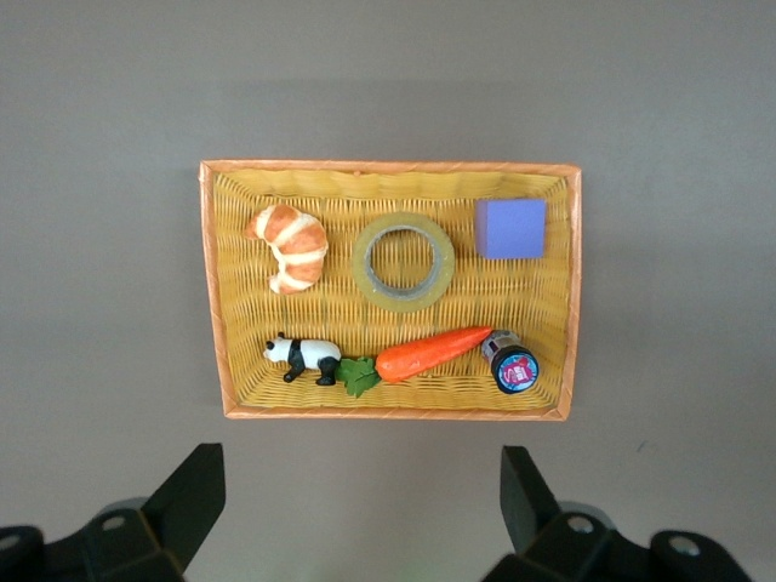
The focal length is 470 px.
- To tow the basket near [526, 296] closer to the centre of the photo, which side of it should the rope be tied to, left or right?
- left
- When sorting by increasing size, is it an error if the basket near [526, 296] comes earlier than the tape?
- yes
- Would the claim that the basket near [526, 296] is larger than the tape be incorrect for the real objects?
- no
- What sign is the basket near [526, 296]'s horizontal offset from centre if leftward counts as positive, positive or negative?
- negative
